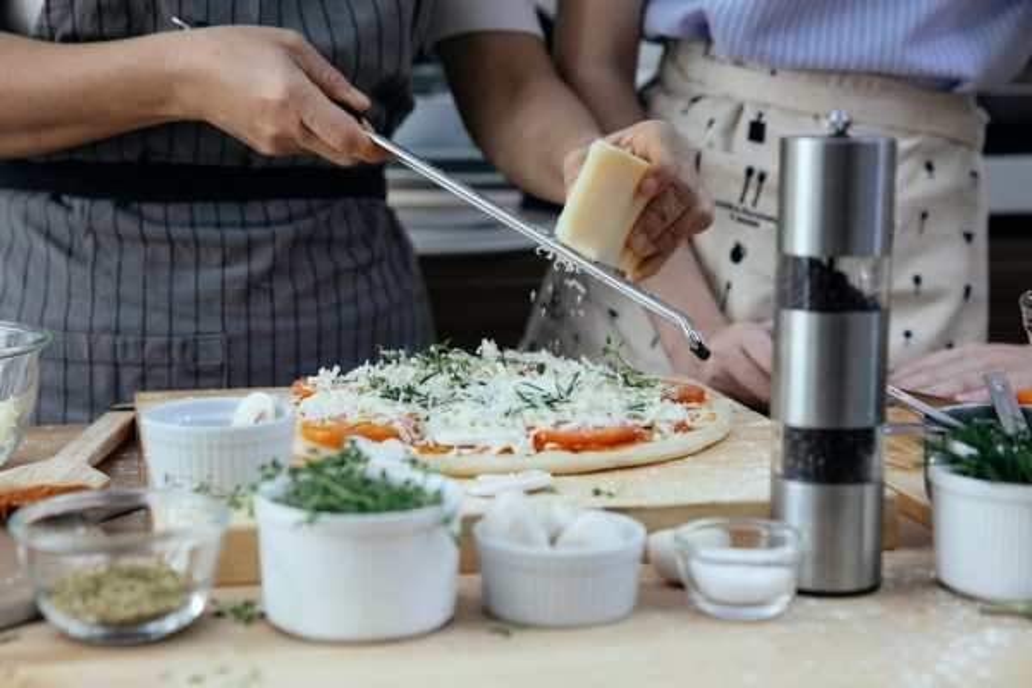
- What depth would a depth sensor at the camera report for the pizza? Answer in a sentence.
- The depth is 1.43 meters.
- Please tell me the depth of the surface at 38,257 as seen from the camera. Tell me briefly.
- Close to 1.69 meters.
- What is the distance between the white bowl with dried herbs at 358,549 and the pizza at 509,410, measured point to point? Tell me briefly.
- Straight line: 0.33 meters.
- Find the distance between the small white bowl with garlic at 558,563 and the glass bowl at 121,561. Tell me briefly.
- 0.20 meters or so.
